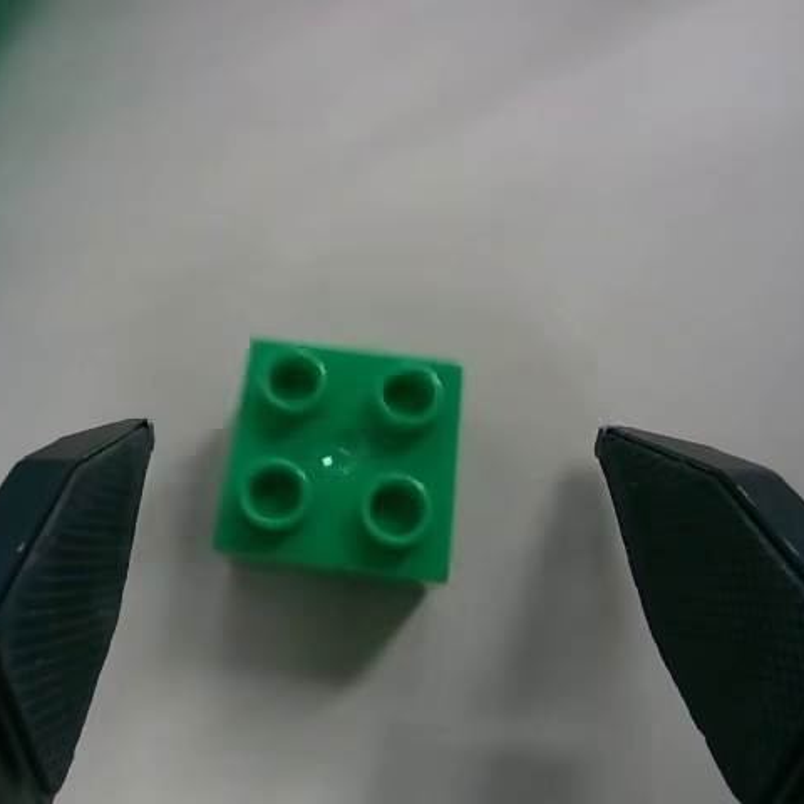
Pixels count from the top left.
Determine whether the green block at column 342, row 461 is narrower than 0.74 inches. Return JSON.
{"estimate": false}

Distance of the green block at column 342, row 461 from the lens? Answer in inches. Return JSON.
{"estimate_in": 3.7}

